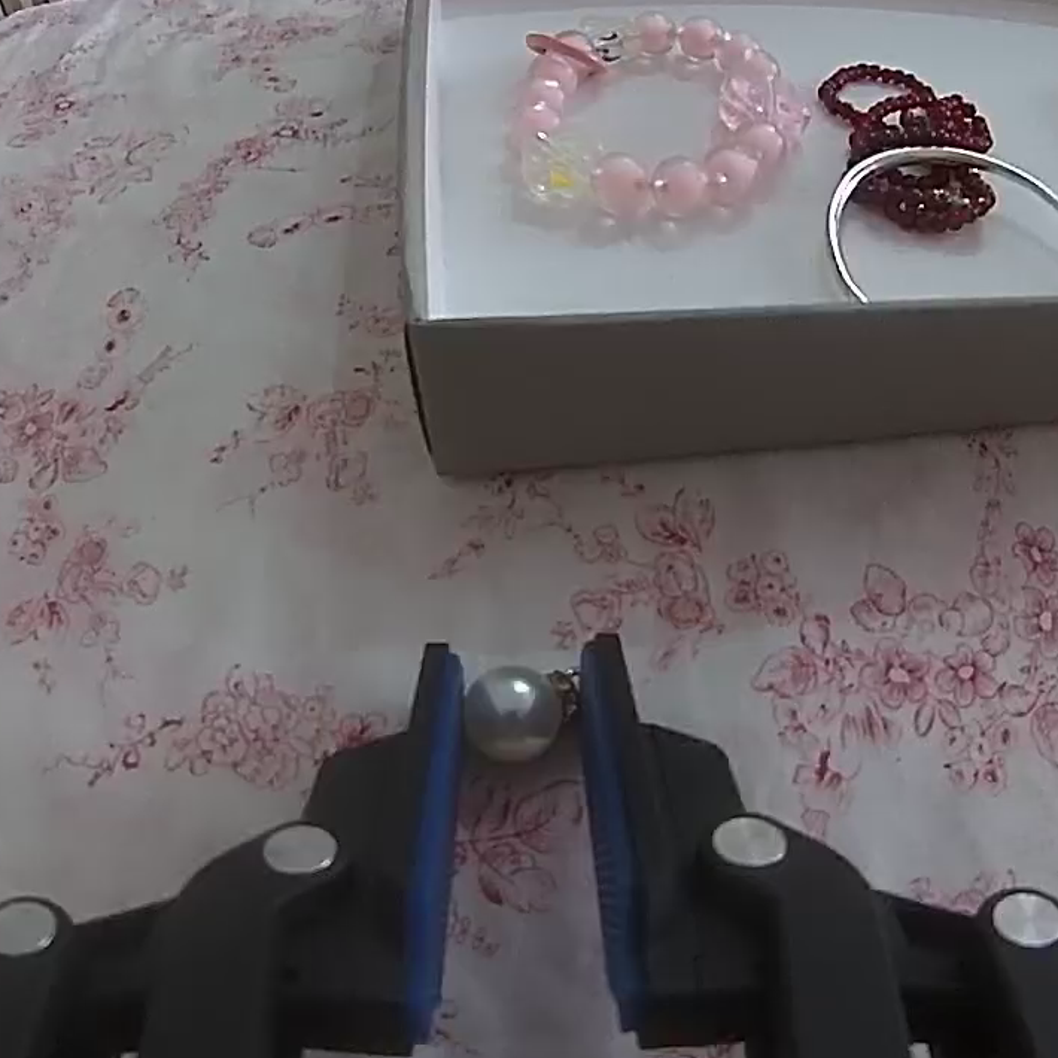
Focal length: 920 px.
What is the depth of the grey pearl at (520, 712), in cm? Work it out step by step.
True size ≈ 1.3 cm
Edges: (520, 665), (520, 762)
Size in pixels = 762 - 665 = 97 px
Distance = focal length * true size / size in pixels = 920 * 1.3 / 97 = 12.3 cm
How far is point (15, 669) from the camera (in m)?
0.133
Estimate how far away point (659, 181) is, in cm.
18.9
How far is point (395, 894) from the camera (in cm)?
7.1
